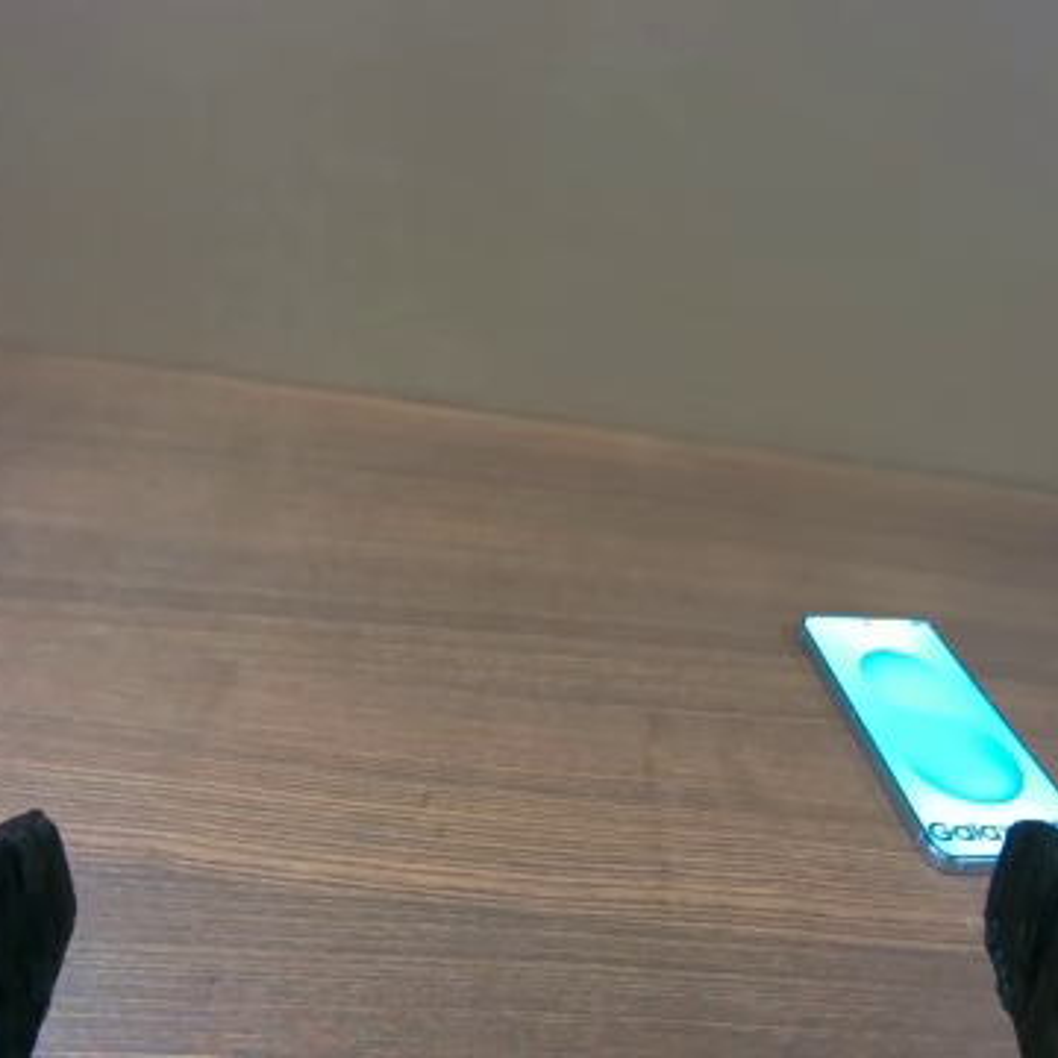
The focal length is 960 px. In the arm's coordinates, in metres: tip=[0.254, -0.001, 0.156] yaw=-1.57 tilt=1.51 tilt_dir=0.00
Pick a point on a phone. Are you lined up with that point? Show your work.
Phone: pixel (965, 777)
Spot straight below the gripper: below the image
Offset right in the image ≈ 0.191 m
Offset up in the image ≈ 0.211 m
Image right, in the arm's axes = (cos(yaw), sin(yaw)) = (cos(-1.57), sin(-1.57)) = (0.001, -1.000)
Image up, in the arm's axes = (-sin(yaw), cos(yaw)) = (1.000, 0.001)
Move = offset right * image right + offset up * image up = 0.191 * (0.001, -1.000) + 0.211 * (1.000, 0.001) = (0.211, -0.191) m
Goal = tip + move = (0.254, -0.001) + (0.211, -0.191) = (0.465, -0.192) m
Distance to move = sqrt(0.211^2 + (-0.191)^2) = 0.285 m
Lined up (within 0.02 m)? 0.285 >= 0.02, so no
